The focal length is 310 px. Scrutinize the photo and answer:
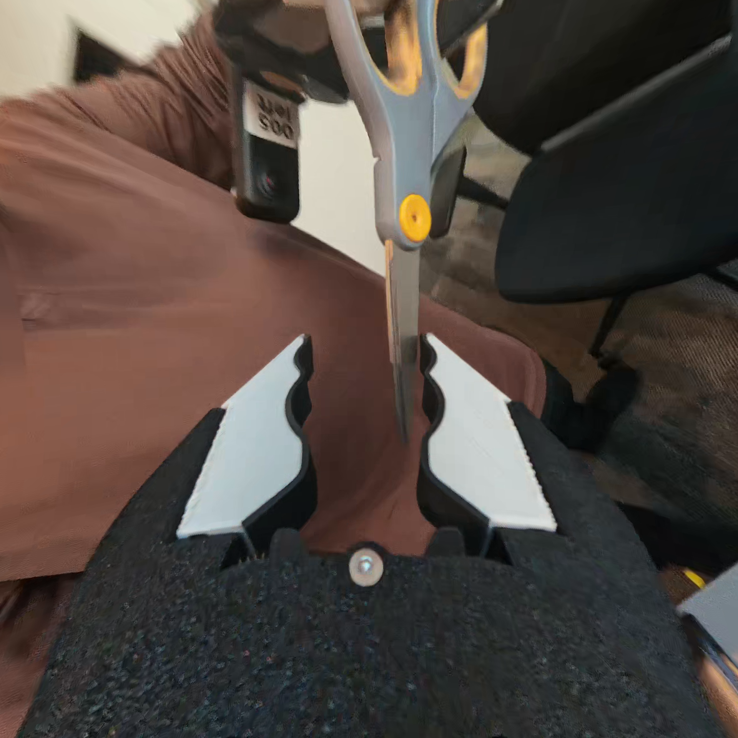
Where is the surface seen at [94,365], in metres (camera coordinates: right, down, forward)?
(-0.188, -0.002, 0.212)

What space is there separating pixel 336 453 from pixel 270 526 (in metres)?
0.216

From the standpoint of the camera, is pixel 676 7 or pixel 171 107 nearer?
pixel 171 107

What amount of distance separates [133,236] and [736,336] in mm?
1244

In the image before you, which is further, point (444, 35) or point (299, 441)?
point (444, 35)

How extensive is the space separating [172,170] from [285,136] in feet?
0.430

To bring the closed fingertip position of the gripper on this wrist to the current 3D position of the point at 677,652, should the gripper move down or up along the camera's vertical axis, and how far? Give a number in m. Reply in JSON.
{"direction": "down", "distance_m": 0.056}

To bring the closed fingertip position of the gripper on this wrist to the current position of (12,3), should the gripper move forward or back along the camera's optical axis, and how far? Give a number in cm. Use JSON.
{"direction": "forward", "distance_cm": 117.3}

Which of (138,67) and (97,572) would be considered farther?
(138,67)

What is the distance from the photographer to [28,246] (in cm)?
21.8

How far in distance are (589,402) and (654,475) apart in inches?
9.80

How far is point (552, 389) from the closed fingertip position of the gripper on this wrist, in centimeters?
48.3

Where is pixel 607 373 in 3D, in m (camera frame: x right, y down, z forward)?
(0.754, 0.013, 0.978)

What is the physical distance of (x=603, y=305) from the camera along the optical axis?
1.066m

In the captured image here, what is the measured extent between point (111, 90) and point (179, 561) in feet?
1.424

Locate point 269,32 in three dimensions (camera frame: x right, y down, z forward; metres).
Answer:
(-0.046, -0.157, 0.144)

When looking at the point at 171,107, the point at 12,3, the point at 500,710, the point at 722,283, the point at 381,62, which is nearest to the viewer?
the point at 500,710

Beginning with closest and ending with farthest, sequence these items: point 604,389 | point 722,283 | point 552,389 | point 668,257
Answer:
1. point 552,389
2. point 668,257
3. point 722,283
4. point 604,389

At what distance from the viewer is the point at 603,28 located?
59.7 cm

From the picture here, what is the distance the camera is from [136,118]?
0.976 ft

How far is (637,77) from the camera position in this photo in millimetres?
662

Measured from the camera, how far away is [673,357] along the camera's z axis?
87.9 centimetres

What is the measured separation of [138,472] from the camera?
209 millimetres

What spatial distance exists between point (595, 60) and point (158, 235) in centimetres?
92.7

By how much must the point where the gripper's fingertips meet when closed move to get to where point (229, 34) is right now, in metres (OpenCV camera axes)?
(-0.070, -0.155, 0.003)

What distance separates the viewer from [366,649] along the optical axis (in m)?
0.043

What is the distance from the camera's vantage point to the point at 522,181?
910 millimetres
